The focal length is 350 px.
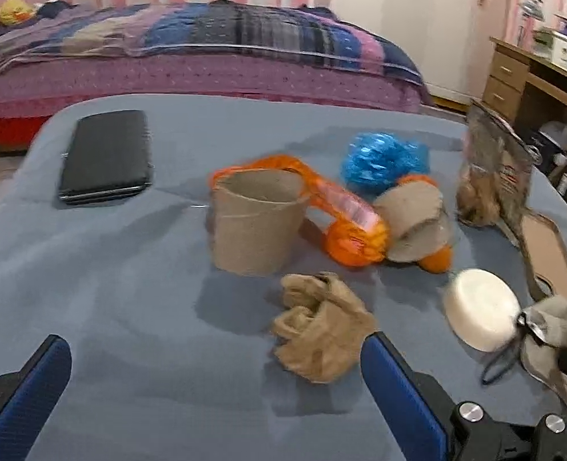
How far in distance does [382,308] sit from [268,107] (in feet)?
1.034

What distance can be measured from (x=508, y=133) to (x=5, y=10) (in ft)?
8.315

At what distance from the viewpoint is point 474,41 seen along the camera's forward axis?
230.5 centimetres

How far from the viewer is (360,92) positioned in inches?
46.63

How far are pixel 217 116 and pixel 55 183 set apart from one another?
202 millimetres

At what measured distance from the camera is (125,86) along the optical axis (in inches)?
42.36

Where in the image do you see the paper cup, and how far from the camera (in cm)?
(257, 226), 20.0 cm

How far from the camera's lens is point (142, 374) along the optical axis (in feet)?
0.505

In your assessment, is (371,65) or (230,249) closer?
(230,249)

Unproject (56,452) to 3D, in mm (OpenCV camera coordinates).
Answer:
(-96, 101, 111)

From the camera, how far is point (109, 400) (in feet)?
0.456

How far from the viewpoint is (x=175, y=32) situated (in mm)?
1052

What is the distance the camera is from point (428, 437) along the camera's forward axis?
6.8cm

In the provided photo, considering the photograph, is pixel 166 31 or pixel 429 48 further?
pixel 429 48

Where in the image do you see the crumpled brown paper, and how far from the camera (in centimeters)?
(320, 326), 16.2 centimeters

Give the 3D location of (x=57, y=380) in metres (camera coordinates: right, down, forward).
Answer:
(-0.065, 0.045, 0.082)

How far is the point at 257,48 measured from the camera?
107.2 centimetres

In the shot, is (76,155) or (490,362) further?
(76,155)
